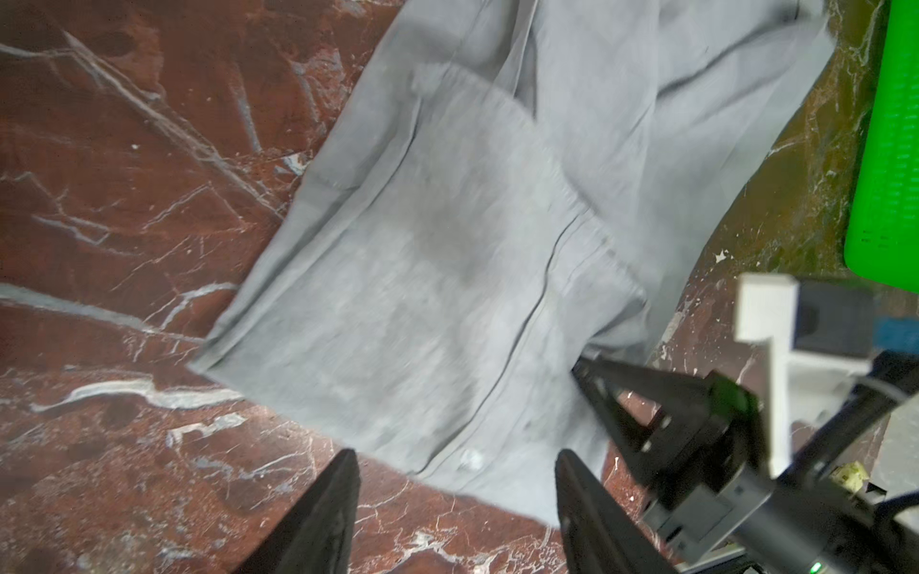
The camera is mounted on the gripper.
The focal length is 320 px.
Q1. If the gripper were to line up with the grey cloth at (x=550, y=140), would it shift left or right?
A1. Right

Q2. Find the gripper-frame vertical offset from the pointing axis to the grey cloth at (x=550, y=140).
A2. 7.5 cm up

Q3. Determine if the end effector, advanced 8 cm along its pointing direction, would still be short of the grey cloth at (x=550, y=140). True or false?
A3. True

